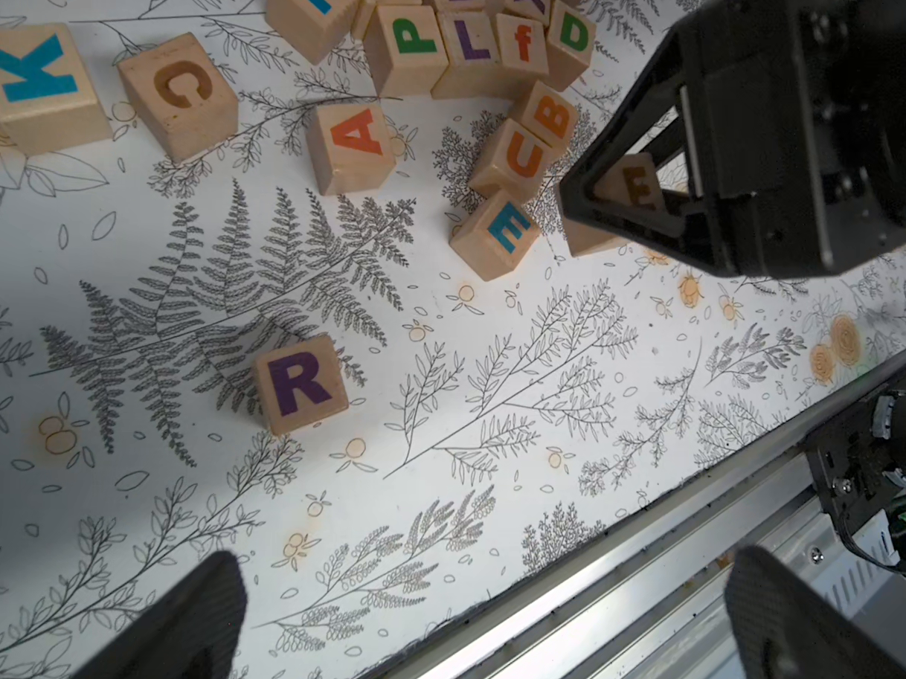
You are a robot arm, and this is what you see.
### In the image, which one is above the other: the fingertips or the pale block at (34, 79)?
The pale block at (34, 79)

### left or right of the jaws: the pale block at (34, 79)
Left

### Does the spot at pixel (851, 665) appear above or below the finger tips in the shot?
Below

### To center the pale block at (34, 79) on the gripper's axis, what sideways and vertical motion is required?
Left: 152 millimeters, up: 70 millimeters

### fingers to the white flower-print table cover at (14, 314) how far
Around 193 millimeters

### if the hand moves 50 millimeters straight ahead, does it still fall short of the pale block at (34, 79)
Yes

